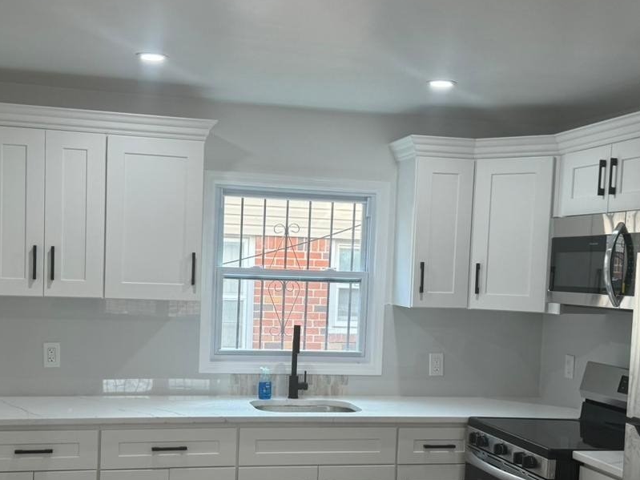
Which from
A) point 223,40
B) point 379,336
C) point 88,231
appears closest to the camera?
point 223,40

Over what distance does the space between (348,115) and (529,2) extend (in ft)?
6.23

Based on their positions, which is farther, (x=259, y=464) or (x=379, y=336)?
(x=379, y=336)

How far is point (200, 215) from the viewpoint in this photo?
4028 millimetres

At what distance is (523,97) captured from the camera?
4154mm

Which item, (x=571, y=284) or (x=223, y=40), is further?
(x=571, y=284)

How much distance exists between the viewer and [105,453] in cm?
356

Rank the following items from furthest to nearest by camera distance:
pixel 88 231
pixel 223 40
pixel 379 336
pixel 379 336 > pixel 88 231 > pixel 223 40

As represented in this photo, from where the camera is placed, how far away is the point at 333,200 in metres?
4.60

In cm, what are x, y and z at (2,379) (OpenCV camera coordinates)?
(-156, 68, 397)

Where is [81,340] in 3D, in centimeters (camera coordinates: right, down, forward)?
(-119, 51, 408)

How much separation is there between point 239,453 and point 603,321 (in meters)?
1.93

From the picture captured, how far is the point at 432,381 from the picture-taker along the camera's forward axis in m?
4.65

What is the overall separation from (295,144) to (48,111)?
1.30 metres

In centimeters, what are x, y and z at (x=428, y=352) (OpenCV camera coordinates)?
(60, 63, 465)

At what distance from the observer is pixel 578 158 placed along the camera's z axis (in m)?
3.96

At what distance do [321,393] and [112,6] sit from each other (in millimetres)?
2359

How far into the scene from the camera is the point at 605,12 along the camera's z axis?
2792 millimetres

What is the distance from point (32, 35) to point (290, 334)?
2072 millimetres

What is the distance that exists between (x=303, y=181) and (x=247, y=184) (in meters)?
0.30

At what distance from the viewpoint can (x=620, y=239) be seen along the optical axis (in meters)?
3.50

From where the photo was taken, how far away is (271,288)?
177 inches

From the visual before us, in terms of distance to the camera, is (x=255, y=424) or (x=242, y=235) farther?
(x=242, y=235)
